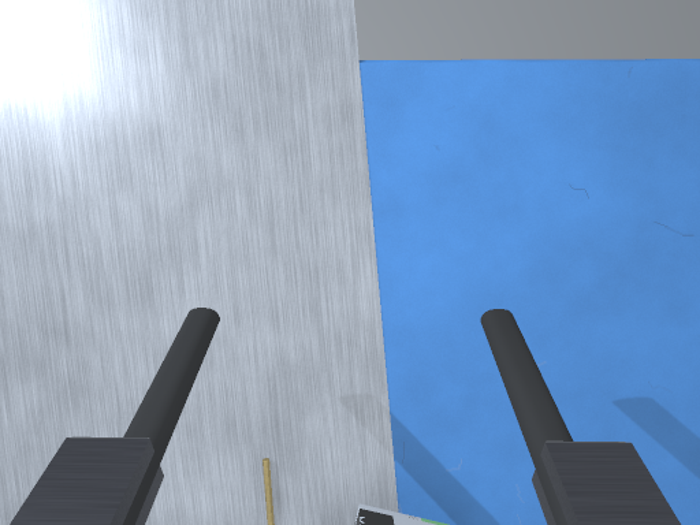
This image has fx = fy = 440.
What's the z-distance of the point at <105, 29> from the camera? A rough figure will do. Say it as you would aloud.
Twenty centimetres
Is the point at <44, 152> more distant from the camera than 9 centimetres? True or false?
True
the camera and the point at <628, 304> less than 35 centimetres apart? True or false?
True
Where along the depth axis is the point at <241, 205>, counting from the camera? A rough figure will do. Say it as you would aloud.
Twenty-one centimetres
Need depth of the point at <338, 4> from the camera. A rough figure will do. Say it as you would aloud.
Twenty centimetres
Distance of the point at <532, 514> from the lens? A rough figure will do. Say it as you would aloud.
Twenty-one centimetres
